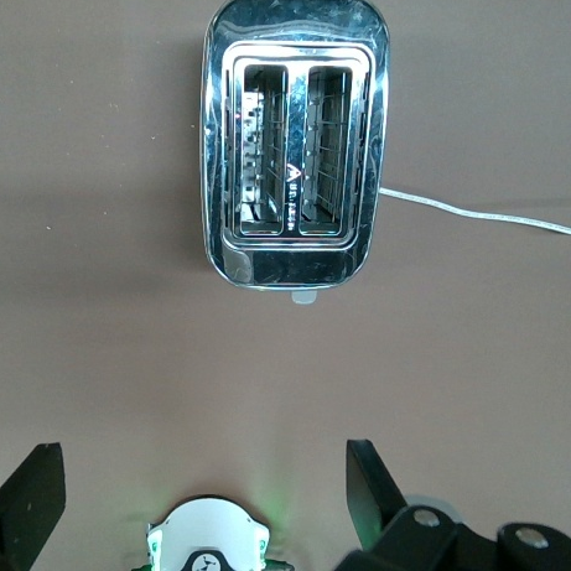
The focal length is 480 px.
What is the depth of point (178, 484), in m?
0.71
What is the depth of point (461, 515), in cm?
75.2
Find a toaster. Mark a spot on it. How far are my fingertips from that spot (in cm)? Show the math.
Where the fingertips would meet: pixel (205, 450), depth: about 16.4 cm
Toaster: pixel (294, 138), depth: about 39.9 cm
Forward = object depth - fingertip depth = 39.9 - 16.4 = 23.5 cm
Right of the fingertips: about 5.8 cm
Down from the fingertips: about -17.4 cm
Distance = sqrt(forward^2 + right^2 + down^2) = sqrt(23.5^2 + 5.8^2 + (-17.4)^2) = 29.8 cm
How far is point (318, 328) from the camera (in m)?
0.64
